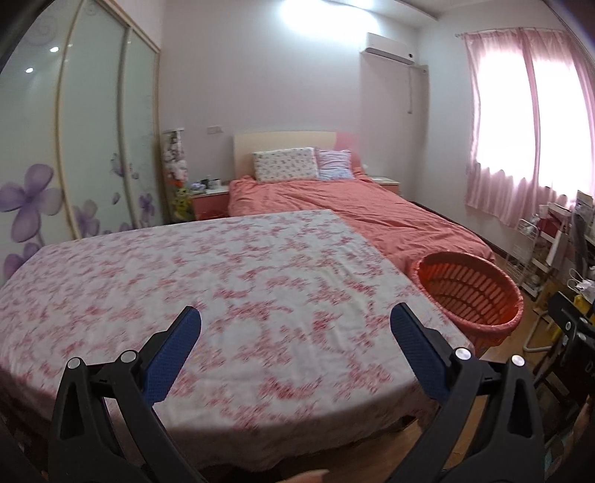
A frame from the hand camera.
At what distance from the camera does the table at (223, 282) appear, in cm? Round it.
around 37 centimetres
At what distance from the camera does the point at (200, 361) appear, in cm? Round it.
around 23 centimetres
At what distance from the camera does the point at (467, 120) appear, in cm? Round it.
around 193 centimetres
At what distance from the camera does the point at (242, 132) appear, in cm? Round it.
around 231 centimetres
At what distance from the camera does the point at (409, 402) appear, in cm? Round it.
around 21 centimetres
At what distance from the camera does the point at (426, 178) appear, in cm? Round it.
around 288 centimetres
